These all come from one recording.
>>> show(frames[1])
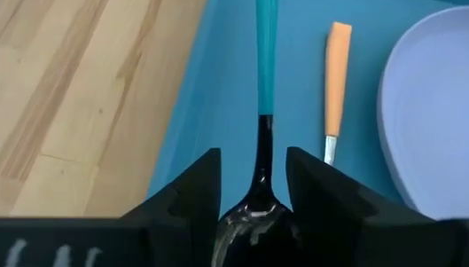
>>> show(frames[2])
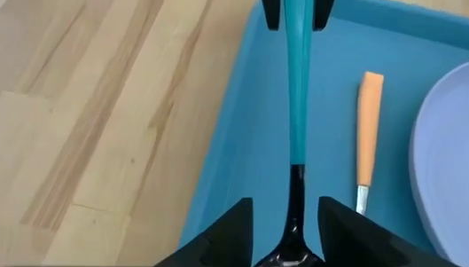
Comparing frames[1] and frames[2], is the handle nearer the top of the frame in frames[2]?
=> No.
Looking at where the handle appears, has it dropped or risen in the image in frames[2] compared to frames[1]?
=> Dropped.
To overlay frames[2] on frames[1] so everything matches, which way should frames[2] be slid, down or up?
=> Up.
